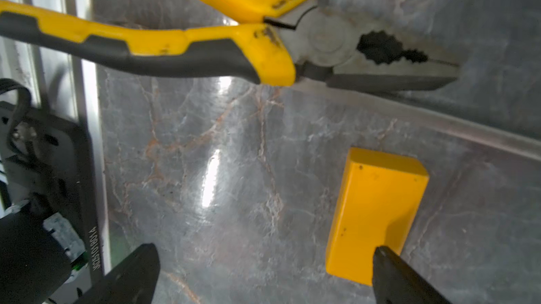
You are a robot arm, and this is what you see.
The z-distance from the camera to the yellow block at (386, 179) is 9 cm.
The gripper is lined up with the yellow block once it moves 5 cm right and 3 cm up.
